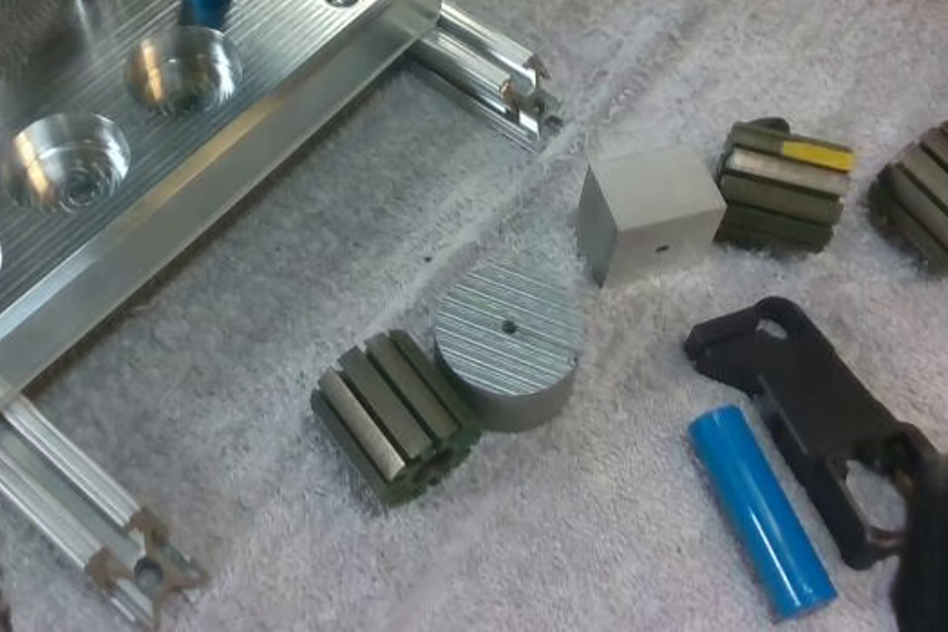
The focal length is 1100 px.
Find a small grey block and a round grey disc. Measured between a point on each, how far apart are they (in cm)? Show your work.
Small grey block: pixel (654, 207), depth ≈ 36.5 cm
Round grey disc: pixel (509, 328), depth ≈ 34.9 cm
Difference in the image plane ≈ 6.3 cm
Depth difference = 36.5 - 34.9 = 1.6 cm
Total distance = sqrt(difference in the image plane^2 + depth difference^2) = sqrt(6.3^2 + 1.6^2) = 6.5 cm
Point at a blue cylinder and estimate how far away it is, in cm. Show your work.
Pixel: (786, 560)
Edges: (734, 525), (785, 498)
Apparent size = sqrt((785 - 734)^2 + (525 - 498)^2) = 58 px
Physical size ≈ 1.7 cm
Distance from the camera = focal length * physical size / apparent size = 1100 * 1.7 / 58 = 32.2 cm
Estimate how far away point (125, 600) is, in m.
0.318
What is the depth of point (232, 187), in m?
0.374
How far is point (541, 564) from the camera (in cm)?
33.6
